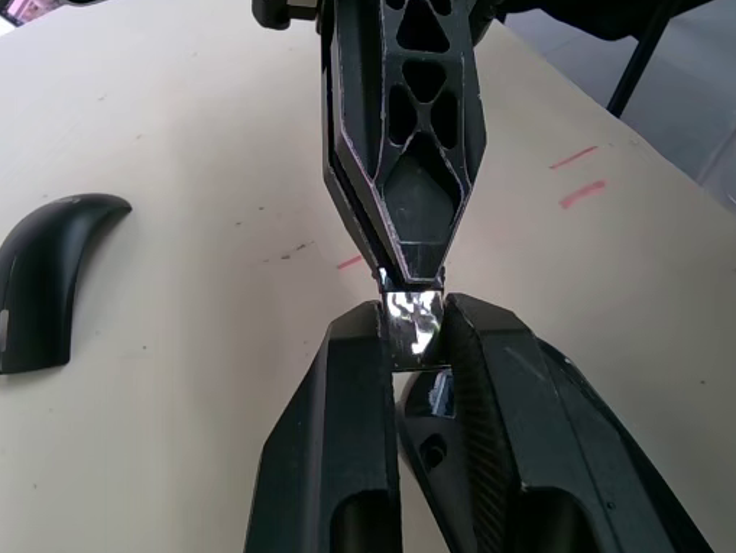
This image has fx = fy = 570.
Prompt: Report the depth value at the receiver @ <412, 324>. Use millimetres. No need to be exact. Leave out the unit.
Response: 93

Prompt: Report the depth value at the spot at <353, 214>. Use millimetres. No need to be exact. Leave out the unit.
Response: 111

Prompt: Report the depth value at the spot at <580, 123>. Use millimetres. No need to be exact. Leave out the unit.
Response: 254

